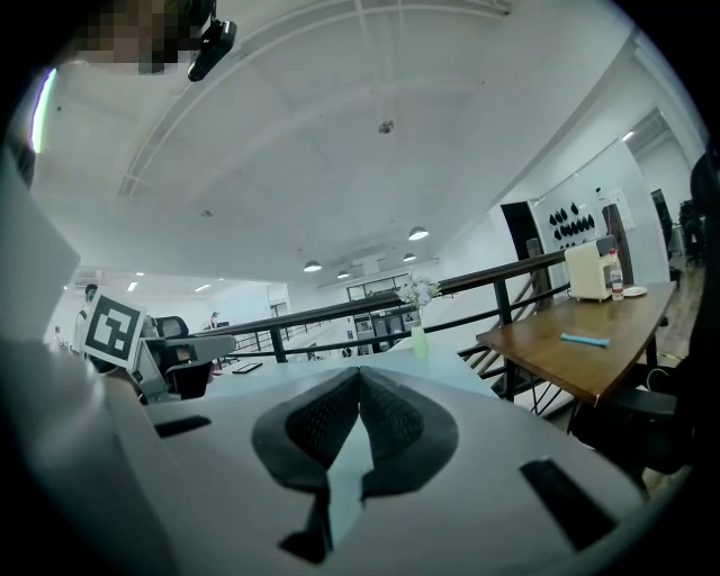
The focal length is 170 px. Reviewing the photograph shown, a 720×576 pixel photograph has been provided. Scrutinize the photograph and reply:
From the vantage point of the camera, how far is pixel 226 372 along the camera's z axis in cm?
78.6

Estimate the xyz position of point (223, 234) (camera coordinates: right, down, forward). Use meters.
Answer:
(-2.728, -0.999, 2.836)

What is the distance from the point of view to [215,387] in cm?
57.1

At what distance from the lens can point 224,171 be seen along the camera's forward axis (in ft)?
6.31

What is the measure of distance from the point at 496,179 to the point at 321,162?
2942mm

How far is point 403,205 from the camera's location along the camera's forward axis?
422.0 centimetres

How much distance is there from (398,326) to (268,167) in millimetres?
7171

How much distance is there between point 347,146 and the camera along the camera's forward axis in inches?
93.96

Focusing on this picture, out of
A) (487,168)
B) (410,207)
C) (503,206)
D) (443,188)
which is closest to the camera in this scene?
(487,168)

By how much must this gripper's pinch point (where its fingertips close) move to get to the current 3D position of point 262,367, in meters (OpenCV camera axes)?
(-0.551, 0.435, 0.752)

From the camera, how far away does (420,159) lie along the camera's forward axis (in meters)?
2.85

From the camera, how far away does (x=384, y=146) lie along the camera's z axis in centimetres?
249.4

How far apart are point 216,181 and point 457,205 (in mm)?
4860

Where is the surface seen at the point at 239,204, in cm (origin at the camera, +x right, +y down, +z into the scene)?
(-227.2, -152.2, 267.6)

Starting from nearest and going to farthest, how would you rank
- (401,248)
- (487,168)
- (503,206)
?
(487,168) → (503,206) → (401,248)

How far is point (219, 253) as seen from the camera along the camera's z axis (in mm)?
3026

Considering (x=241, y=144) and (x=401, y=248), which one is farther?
(x=401, y=248)

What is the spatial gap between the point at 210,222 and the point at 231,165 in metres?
1.14

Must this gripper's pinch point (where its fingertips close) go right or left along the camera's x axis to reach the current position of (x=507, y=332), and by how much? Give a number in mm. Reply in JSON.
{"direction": "right", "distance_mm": 655}

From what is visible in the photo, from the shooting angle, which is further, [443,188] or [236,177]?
[443,188]

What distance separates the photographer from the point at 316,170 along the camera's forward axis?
2705mm

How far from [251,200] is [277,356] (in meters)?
3.11

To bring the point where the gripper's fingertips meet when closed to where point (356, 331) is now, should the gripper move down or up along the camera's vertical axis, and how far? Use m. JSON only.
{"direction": "down", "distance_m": 2.171}

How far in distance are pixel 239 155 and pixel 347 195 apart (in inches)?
89.97

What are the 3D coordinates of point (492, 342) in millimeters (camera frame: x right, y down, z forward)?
(532, 234, 553)

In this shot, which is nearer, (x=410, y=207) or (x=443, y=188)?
(x=443, y=188)

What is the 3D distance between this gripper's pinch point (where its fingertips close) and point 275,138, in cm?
297.9
